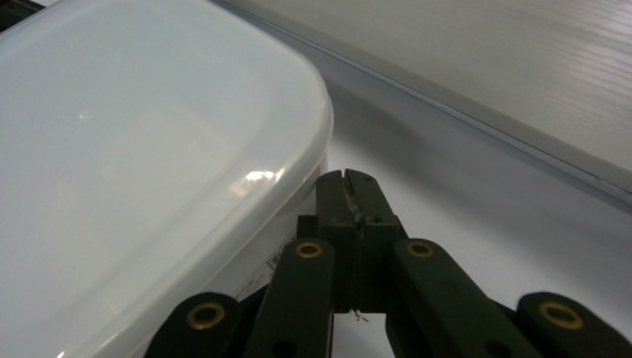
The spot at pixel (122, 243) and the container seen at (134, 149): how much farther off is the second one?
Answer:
That's about 36 mm.
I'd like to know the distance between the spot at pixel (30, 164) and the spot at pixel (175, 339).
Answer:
Best guess: 176 mm.
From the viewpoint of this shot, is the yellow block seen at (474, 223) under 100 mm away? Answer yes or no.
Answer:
I can't see the yellow block here.
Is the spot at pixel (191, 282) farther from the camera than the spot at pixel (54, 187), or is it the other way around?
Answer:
The spot at pixel (54, 187) sits farther back.
